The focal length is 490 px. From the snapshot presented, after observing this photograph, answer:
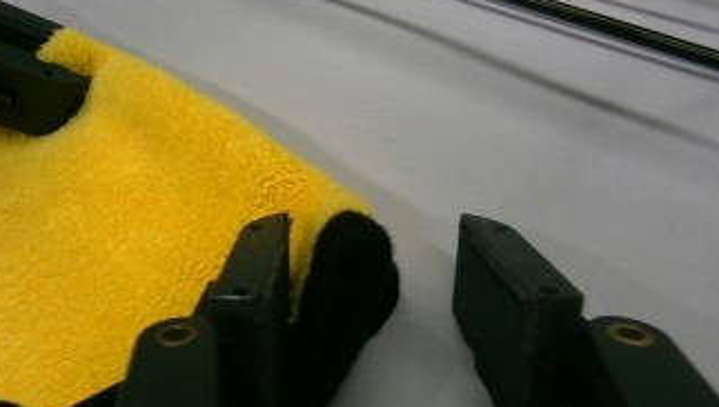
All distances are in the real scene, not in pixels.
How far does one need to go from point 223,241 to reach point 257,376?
0.123 feet

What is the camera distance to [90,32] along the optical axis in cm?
18.8

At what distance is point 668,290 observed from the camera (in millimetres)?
108

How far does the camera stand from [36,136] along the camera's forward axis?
13.6cm

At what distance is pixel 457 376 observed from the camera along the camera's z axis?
10.4cm

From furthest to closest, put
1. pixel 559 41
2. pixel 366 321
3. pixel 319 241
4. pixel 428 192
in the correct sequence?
pixel 559 41
pixel 428 192
pixel 366 321
pixel 319 241

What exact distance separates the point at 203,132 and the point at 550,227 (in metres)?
0.086

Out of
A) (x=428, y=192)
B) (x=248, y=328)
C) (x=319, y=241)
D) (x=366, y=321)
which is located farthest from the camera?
(x=428, y=192)

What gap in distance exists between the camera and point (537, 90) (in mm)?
142

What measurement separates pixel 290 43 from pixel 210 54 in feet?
0.096

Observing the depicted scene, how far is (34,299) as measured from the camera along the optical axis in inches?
3.77

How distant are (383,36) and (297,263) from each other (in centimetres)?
10.0

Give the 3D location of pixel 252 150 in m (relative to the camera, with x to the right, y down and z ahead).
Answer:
(-0.023, -0.011, 0.103)

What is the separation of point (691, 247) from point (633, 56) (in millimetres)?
61

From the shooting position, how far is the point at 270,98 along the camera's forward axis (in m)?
0.155

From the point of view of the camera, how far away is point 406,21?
0.541 feet

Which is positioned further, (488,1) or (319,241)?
(488,1)

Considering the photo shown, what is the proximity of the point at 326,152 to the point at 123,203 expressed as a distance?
0.185 ft

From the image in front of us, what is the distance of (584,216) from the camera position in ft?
0.393

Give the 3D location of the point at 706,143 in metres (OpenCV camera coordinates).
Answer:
(0.087, -0.015, 0.126)

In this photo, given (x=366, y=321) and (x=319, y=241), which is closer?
(x=319, y=241)

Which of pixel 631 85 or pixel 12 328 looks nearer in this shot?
pixel 12 328

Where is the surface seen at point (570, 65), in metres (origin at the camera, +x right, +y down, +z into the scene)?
(0.061, -0.040, 0.145)
